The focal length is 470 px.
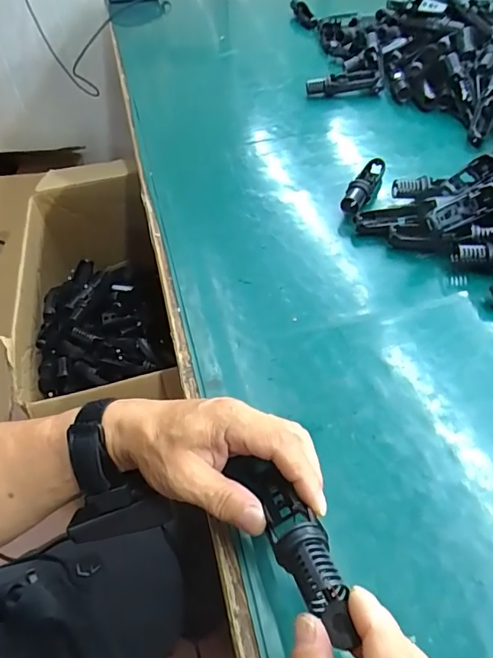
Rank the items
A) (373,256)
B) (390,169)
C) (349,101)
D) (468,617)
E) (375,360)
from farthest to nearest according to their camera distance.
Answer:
(349,101)
(390,169)
(373,256)
(375,360)
(468,617)

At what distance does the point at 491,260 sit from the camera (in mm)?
487

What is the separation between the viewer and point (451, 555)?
316mm

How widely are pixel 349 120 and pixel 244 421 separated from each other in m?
0.609

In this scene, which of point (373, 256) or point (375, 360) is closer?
point (375, 360)

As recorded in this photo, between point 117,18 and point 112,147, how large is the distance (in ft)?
1.322

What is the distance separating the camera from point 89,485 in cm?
32.8

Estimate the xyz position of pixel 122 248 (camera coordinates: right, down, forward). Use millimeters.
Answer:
(-257, -167, 968)

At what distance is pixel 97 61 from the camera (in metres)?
1.203

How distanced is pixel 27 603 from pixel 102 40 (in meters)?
1.179

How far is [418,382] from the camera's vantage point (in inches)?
16.15

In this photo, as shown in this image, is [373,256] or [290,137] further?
[290,137]

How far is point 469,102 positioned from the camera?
2.474 ft

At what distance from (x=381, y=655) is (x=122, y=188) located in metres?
0.893

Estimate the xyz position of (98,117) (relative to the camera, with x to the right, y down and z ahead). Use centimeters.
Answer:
(-45.2, -64.8, 142.7)

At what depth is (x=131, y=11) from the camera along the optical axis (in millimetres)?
1217

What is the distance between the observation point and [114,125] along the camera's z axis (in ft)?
4.723

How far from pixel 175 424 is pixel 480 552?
22.4 centimetres

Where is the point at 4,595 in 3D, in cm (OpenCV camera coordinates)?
(-23.0, 25.4, 44.5)

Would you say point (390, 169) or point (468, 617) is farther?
point (390, 169)

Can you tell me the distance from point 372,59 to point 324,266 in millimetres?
516

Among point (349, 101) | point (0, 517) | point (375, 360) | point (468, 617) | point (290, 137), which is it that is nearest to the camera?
point (468, 617)

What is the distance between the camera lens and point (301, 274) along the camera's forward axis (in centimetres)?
51.3
